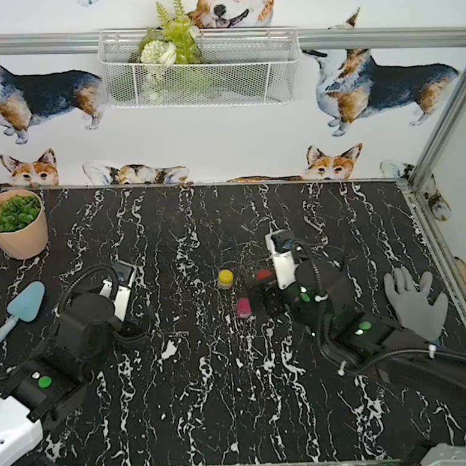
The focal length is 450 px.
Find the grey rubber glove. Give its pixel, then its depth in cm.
(422, 316), 96.6 cm
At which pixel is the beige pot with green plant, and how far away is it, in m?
(15, 220), 1.015 m
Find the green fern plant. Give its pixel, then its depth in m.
(178, 41), 0.841 m
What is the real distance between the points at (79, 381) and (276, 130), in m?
0.823
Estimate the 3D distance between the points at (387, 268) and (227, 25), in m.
0.667
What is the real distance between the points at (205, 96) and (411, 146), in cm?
57.0
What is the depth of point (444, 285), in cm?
103.5
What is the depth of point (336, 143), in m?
1.194
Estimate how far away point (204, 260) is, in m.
1.080
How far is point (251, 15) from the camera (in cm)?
93.8
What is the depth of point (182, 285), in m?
1.035
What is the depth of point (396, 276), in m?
1.021
